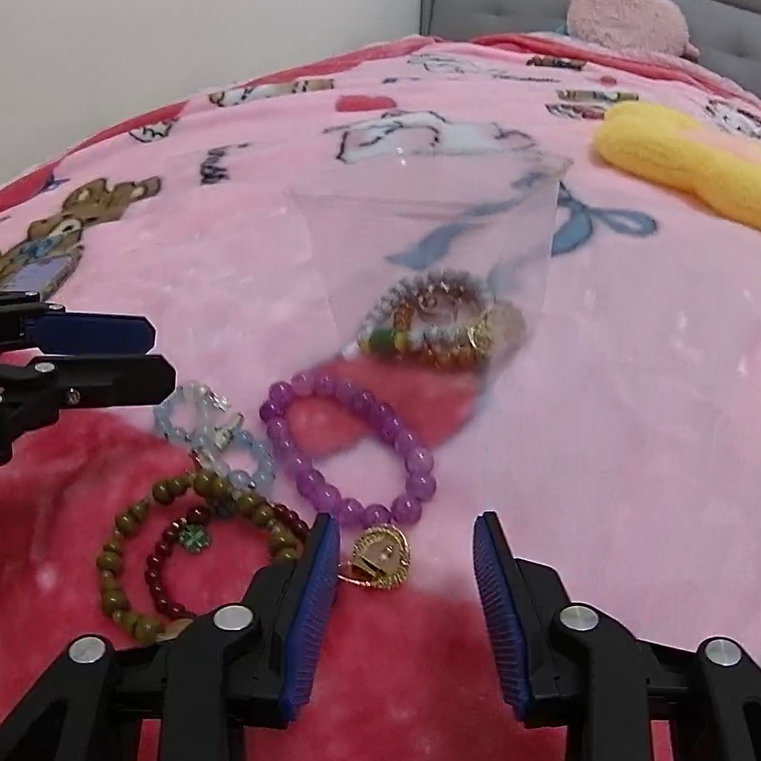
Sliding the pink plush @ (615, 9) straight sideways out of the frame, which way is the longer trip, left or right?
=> left
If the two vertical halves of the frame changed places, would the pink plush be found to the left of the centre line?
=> yes
